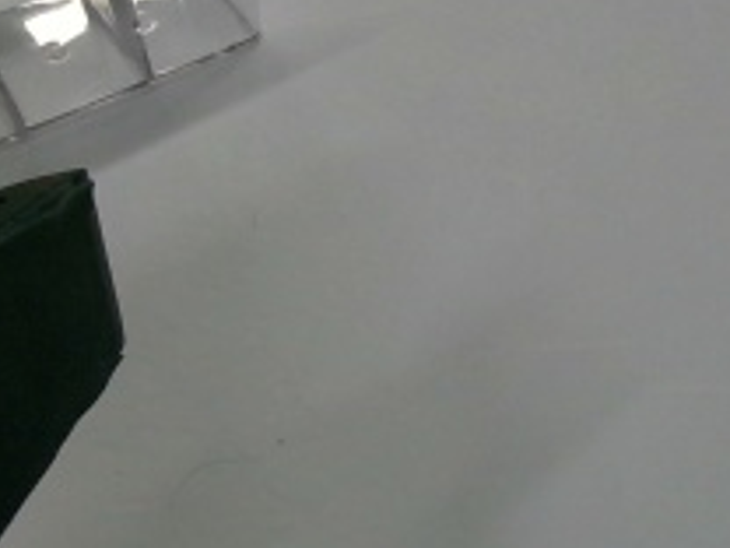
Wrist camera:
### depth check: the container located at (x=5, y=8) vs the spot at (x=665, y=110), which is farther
spot at (x=665, y=110)

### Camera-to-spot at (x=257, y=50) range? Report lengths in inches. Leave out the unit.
10.5

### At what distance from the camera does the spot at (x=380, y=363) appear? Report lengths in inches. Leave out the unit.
7.9

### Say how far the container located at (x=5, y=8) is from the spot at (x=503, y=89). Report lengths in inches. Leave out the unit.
5.9

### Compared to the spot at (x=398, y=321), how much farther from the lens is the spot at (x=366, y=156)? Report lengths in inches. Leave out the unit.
1.3

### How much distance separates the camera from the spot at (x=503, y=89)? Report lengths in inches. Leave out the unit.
10.2

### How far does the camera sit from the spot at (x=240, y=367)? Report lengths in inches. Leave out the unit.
7.9

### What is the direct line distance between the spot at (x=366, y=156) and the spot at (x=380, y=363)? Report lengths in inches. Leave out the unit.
2.8

